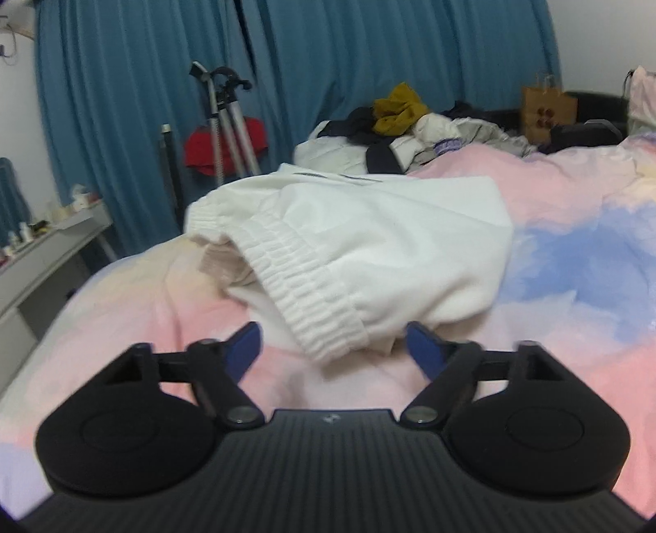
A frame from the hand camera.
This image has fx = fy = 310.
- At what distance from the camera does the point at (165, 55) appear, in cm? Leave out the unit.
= 107.4
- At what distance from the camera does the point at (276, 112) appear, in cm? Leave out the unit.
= 126.1
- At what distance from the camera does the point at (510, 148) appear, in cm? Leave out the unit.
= 99.7
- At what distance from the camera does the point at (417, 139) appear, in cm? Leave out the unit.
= 101.1
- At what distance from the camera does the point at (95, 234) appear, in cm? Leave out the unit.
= 129.1
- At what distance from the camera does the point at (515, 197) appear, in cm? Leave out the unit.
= 35.3
